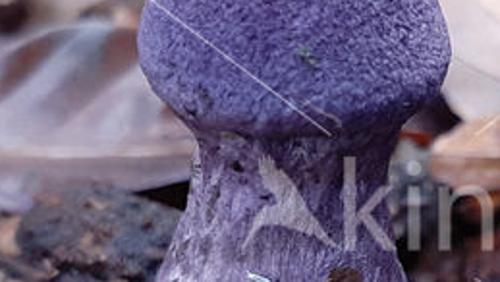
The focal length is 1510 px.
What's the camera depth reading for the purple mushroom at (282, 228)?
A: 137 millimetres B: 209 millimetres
A: 137 millimetres

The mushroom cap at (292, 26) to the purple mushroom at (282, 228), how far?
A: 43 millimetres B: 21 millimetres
B: 21 millimetres

